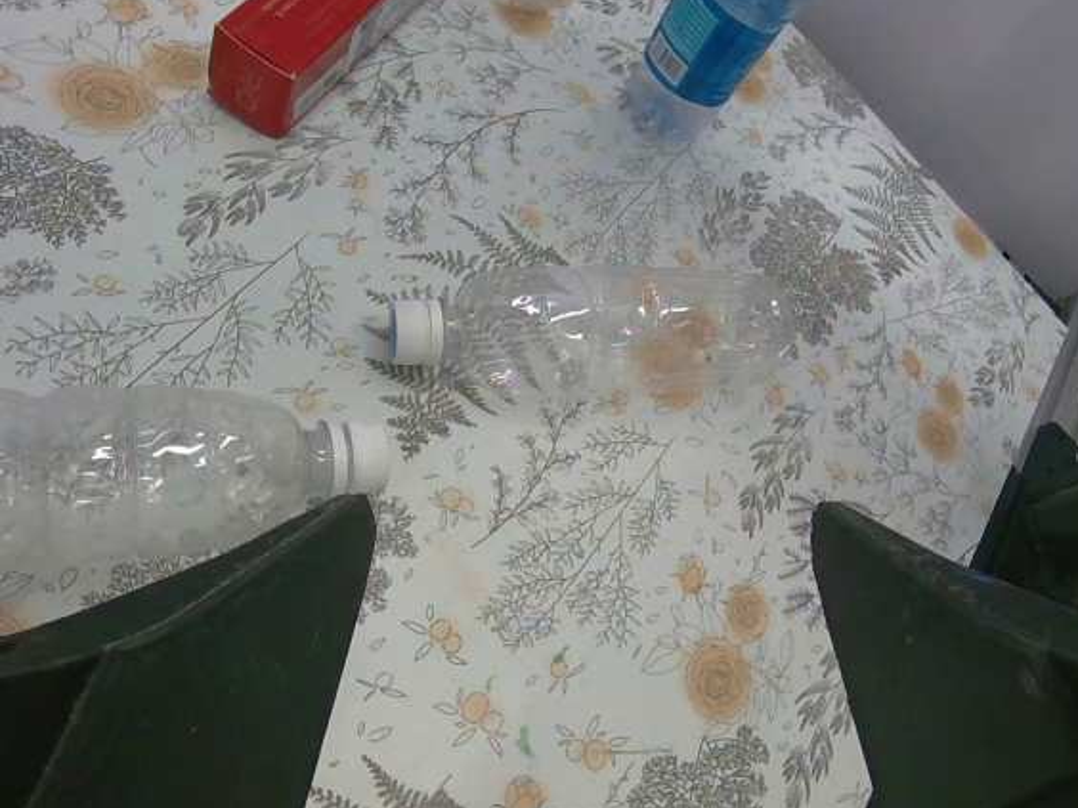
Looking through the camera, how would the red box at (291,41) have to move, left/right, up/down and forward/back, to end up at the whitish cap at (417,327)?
Right 0.063 metres, down 0.137 metres, back 0.012 metres.
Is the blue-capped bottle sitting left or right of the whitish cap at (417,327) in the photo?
Right.
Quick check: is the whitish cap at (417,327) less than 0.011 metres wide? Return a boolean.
False
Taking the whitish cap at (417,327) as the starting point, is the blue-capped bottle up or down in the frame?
Up.
